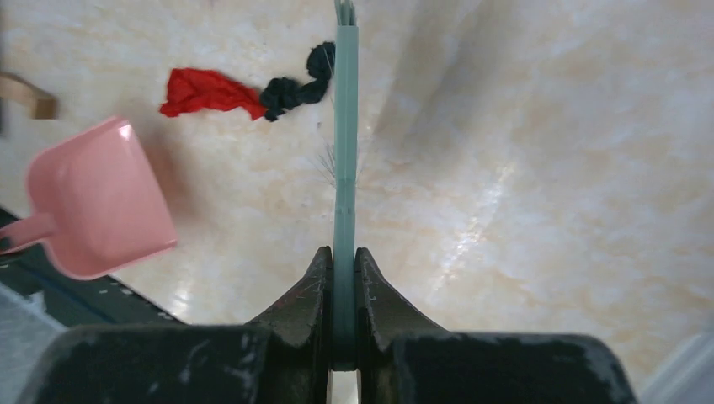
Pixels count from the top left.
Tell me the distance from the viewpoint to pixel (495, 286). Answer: About 34.2 centimetres from the camera.
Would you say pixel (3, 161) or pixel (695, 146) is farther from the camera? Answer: Pixel (3, 161) is more distant.
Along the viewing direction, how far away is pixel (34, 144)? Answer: 45.1 centimetres or so.
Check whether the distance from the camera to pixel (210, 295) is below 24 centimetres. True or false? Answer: false
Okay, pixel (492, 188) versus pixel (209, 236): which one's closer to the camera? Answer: Pixel (492, 188) is closest.
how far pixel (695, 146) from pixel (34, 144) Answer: Best guess: 68.6 centimetres.
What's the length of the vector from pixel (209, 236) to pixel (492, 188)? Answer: Close to 30.8 centimetres.
